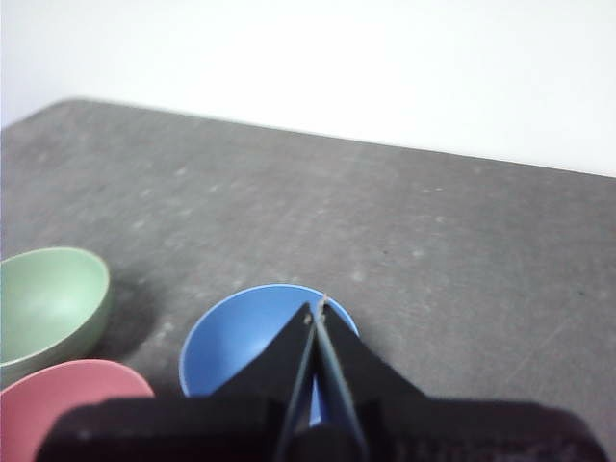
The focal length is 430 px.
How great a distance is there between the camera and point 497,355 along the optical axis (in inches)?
17.07

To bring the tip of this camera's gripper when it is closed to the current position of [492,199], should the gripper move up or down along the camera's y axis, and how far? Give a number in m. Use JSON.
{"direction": "up", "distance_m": 0.070}

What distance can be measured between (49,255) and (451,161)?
23.57 inches

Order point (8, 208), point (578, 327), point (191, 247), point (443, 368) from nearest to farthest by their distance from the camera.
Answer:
point (443, 368), point (578, 327), point (191, 247), point (8, 208)

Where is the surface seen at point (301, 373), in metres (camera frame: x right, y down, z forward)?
(-0.003, 0.031, 0.092)

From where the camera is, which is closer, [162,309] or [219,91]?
[162,309]

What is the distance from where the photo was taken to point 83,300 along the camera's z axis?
18.26 inches

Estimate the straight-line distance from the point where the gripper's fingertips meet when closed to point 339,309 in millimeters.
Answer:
264

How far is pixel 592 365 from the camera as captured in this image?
0.422m

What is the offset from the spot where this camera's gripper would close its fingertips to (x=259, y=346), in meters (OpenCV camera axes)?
(-0.055, 0.089, 0.293)

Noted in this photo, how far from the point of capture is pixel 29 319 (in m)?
0.457

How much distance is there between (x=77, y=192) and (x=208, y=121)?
0.299 meters

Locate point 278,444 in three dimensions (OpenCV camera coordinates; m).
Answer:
(-0.006, 0.035, 0.071)

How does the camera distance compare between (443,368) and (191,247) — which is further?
(191,247)

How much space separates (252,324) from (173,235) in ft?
0.754

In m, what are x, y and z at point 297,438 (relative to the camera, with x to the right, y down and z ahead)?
(-0.003, 0.038, 0.079)

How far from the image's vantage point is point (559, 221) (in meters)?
0.599

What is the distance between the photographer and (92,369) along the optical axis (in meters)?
0.347

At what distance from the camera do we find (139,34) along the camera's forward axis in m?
0.835

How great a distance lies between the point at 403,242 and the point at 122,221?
393 mm

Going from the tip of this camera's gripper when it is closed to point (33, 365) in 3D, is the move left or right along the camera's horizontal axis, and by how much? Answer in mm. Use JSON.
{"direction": "left", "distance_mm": 235}

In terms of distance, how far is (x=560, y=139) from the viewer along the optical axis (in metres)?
0.692

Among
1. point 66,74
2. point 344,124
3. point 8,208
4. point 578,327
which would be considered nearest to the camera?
point 578,327

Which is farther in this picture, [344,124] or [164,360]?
[344,124]

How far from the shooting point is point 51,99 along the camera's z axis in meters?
1.009

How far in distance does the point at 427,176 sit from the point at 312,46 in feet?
0.967

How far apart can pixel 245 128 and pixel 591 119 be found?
0.588m
